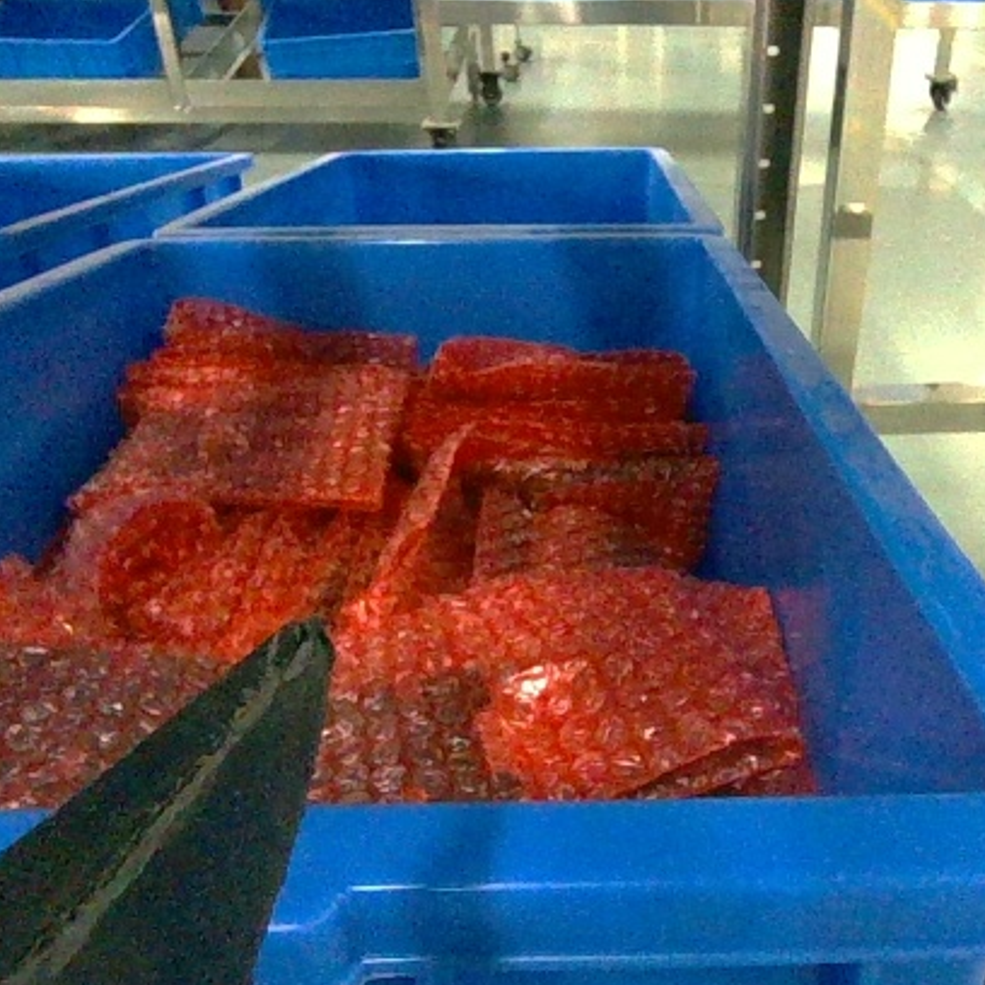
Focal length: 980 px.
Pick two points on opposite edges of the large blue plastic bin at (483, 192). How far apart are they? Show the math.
Real span ≈ 34.2 cm
Endpoints: (239, 194), (696, 191)
Apparent span = √((696 - 239)² + (194 - 191)²) = 457 px
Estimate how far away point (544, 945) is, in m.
0.133
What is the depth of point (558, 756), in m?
0.255
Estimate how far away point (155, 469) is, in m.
0.434
